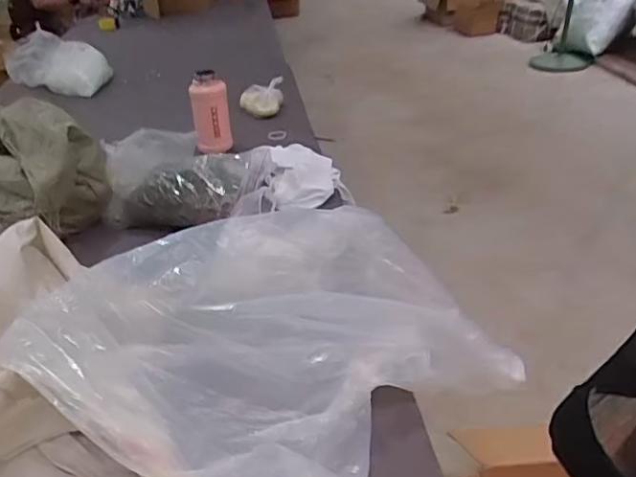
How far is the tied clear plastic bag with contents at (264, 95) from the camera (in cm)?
180.6
